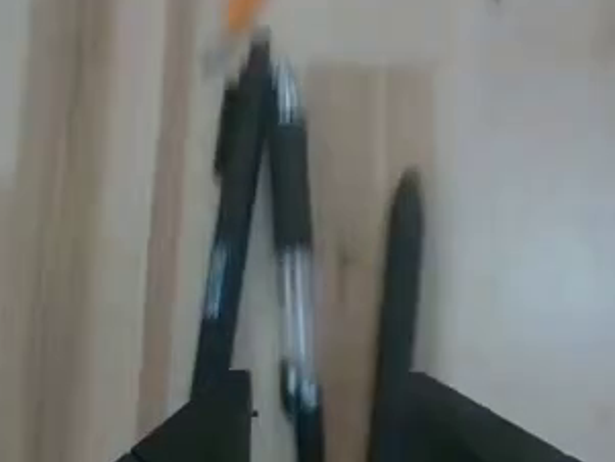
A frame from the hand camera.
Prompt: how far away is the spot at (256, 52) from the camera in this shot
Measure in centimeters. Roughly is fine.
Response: around 20 cm

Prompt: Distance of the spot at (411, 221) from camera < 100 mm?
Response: no

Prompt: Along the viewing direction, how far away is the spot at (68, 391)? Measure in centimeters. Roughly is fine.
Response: around 18 cm

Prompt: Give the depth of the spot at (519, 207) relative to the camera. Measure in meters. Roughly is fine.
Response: around 0.19 m

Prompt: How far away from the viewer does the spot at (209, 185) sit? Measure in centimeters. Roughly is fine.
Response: around 19 cm

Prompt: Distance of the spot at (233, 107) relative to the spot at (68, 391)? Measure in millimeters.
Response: around 95 mm

